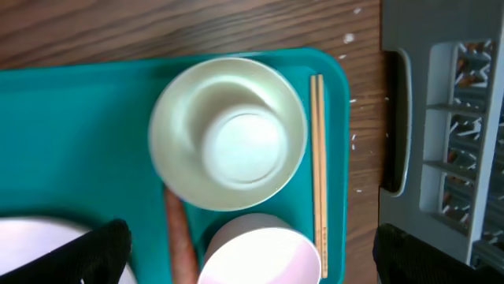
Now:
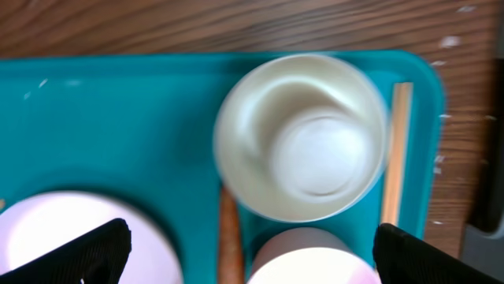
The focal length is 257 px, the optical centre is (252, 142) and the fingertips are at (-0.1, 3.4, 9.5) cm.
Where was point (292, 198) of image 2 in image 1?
[227, 188]
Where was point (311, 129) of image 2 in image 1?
[235, 125]
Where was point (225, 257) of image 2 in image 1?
[177, 255]
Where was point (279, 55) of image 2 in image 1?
[204, 58]
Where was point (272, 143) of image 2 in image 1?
[203, 142]
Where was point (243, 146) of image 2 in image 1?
[180, 146]
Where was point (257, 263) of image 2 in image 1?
[207, 253]
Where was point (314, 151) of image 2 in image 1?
[240, 145]
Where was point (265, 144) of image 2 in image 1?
[197, 143]
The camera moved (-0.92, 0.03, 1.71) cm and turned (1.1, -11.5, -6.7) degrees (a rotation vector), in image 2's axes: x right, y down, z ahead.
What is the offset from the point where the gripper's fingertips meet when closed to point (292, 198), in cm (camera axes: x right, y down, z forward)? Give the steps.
Match in image 1: (227, 188)
Lens distortion: small
Without the rotation = (227, 188) rotated by (-1.1, 11.5, 6.7) degrees = (273, 193)
Shift in x = 273 - 292 = -19 px
Pixels from centre = 273 - 252 = 21 px
Depth = (focal length × move right - pixels from centre × move ahead) / shift = (257 × (-0.92) - 21 × 1.71) / (-19) = (-236.44 - 35.91) / (-19) = -272.35 / (-19) = 14.3 cm
Right of the camera = (x - centre x) × depth / focal length = (292 - 252) × 14.3 / 257 = 2.2 cm
Down from the camera = (y - centre y) × depth / focal length = (198 - 142) × 14.3 / 257 = 3.1 cm
Offset = (right, down, depth) - fingertips = (2.2, 3.1, 14.3) - (-0.1, 3.4, 9.5) = (2.3, -0.3, 4.8) cm
Is that point where the fingertips would close? no
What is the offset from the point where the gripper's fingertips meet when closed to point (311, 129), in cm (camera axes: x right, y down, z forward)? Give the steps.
Match in image 1: (235, 125)
Lens distortion: small
Without the rotation = (235, 125) rotated by (-1.1, 11.5, 6.7) degrees = (289, 131)
Shift in x = 289 - 311 = -22 px
Pixels from centre = 289 - 252 = 37 px
Depth = (focal length × move right - pixels from centre × move ahead) / shift = (257 × (-0.92) - 37 × 1.71) / (-22) = (-236.44 - 63.27) / (-22) = -299.71 / (-22) = 13.6 cm
Right of the camera = (x - centre x) × depth / focal length = (311 - 252) × 13.6 / 257 = 3.1 cm
Down from the camera = (y - centre y) × depth / focal length = (129 - 142) × 13.6 / 257 = -0.7 cm
Offset = (right, down, depth) - fingertips = (3.1, -0.7, 13.6) - (-0.1, 3.4, 9.5) = (3.2, -4.1, 4.1) cm
Is that point where the fingertips would close? no
